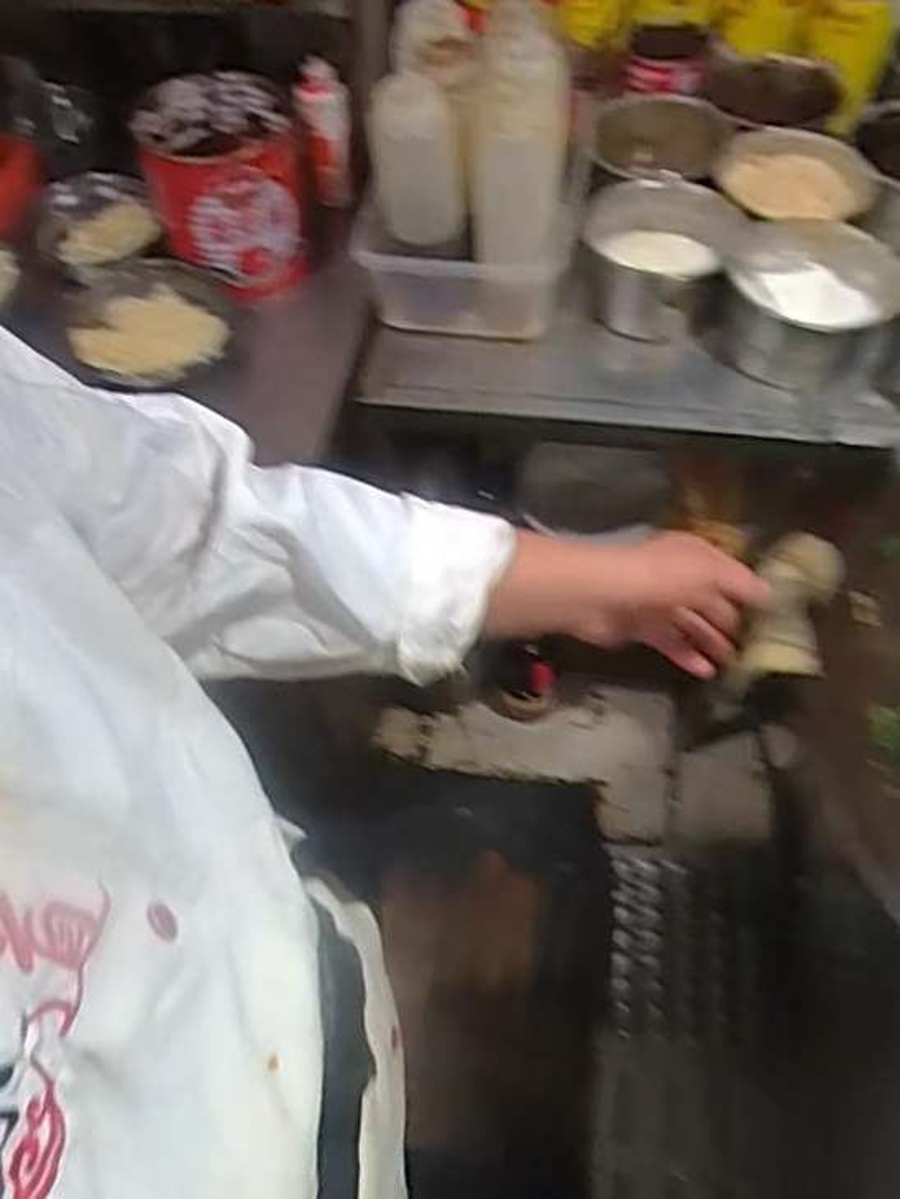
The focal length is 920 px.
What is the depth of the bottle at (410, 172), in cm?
83.0
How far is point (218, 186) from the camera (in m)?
0.898
